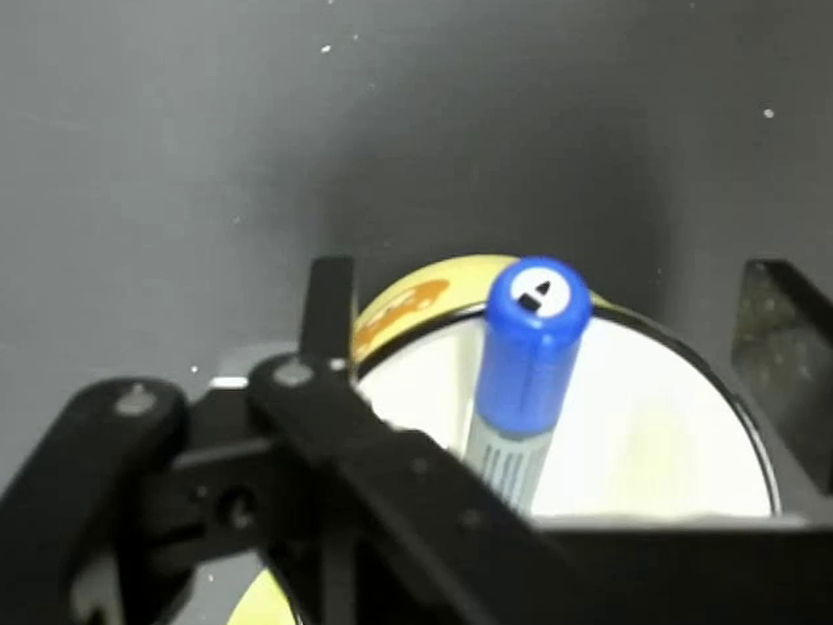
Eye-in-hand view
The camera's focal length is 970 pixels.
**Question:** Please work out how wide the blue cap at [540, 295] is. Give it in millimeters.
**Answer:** Close to 16 millimeters.

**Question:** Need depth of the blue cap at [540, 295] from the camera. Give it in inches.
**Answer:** Around 6.3 inches.

